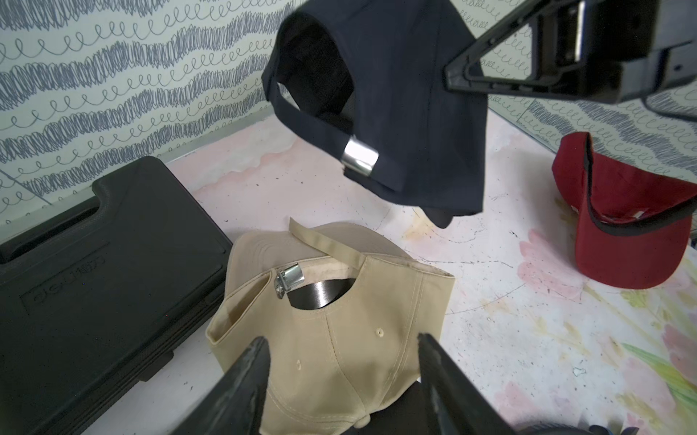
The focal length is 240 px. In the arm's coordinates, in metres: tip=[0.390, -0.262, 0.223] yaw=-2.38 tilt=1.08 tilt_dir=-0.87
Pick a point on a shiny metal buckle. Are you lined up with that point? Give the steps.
Shiny metal buckle: at (360, 155)
Going straight down, the gripper lands at: (324, 374)
Offset right in the picture ≈ 0.010 m
Offset up in the picture ≈ 0.104 m
Picture right, in the arm's axes = (cos(yaw), sin(yaw)) = (cos(-2.38), sin(-2.38)) = (-0.724, -0.690)
Picture up, in the arm's axes = (-sin(yaw), cos(yaw)) = (0.690, -0.724)
Move = offset right × picture right + offset up × picture up = 0.010 × (-0.724, -0.690) + 0.104 × (0.690, -0.724) = (0.065, -0.082) m
Target = tip + move = (0.390, -0.262) + (0.065, -0.082) = (0.455, -0.344) m
Distance to move = √(0.065² + (-0.082)²) = 0.105 m
Lined up (within 0.02 m)? 0.105 ≥ 0.02, so no
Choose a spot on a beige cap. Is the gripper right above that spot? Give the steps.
Beige cap: at (396, 301)
Going straight down, the gripper lands at: (324, 374)
Offset right in the picture ≈ 0.068 m
Offset up in the picture ≈ 0.058 m
Picture right, in the arm's axes = (cos(yaw), sin(yaw)) = (cos(-2.38), sin(-2.38)) = (-0.724, -0.690)
Picture up, in the arm's axes = (-sin(yaw), cos(yaw)) = (0.690, -0.724)
Move = offset right × picture right + offset up × picture up = 0.068 × (-0.724, -0.690) + 0.058 × (0.690, -0.724) = (-0.009, -0.089) m
Target = tip + move = (0.390, -0.262) + (-0.009, -0.089) = (0.381, -0.351) m
Distance to move = √((-0.009)² + (-0.089)²) = 0.089 m
Lined up (within 0.02 m)? 0.089 ≥ 0.02, so no
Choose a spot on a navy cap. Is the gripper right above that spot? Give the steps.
Navy cap: at (414, 94)
Going straight down, the gripper lands at: (324, 374)
Offset right in the picture ≈ 0.050 m
Offset up in the picture ≈ 0.154 m
Picture right, in the arm's axes = (cos(yaw), sin(yaw)) = (cos(-2.38), sin(-2.38)) = (-0.724, -0.690)
Picture up, in the arm's axes = (-sin(yaw), cos(yaw)) = (0.690, -0.724)
Move = offset right × picture right + offset up × picture up = 0.050 × (-0.724, -0.690) + 0.154 × (0.690, -0.724) = (0.070, -0.146) m
Target = tip + move = (0.390, -0.262) + (0.070, -0.146) = (0.460, -0.408) m
Distance to move = √(0.070² + (-0.146)²) = 0.162 m
Lined up (within 0.02 m)? 0.162 ≥ 0.02, so no
